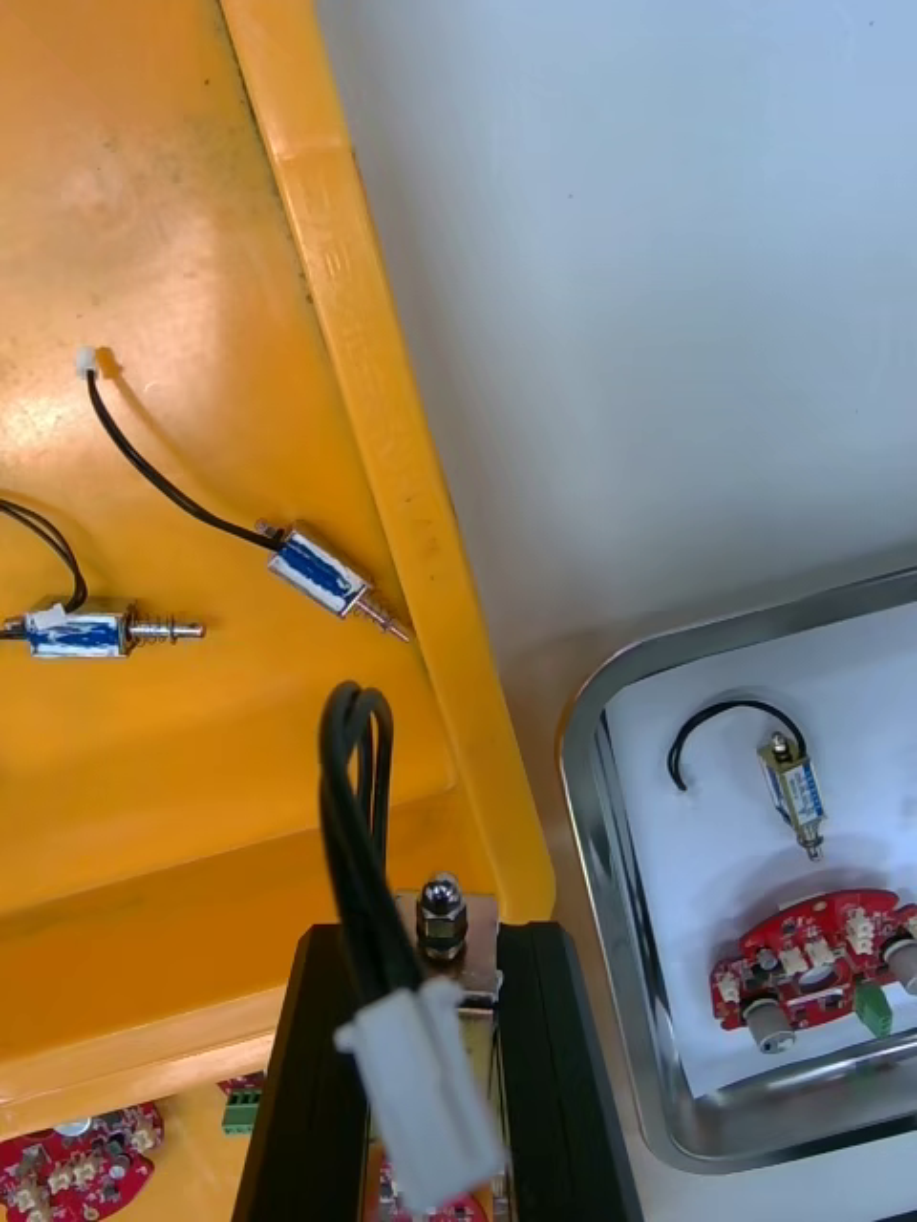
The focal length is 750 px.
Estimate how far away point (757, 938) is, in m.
0.29
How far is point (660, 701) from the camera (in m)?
0.27
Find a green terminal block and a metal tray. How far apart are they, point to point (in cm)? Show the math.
Green terminal block: pixel (870, 1007), depth ≈ 31.1 cm
Metal tray: pixel (820, 1104), depth ≈ 32.0 cm
Offset across the image ≈ 5.0 cm
Depth offset = 32.0 - 31.1 = 0.9 cm
Distance = √(offset across the image² + depth offset²) = √(5.0² + 0.9²) = 5.1 cm
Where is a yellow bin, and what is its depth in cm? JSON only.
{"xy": [161, 860], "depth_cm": 27.4}
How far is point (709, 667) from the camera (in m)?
0.27
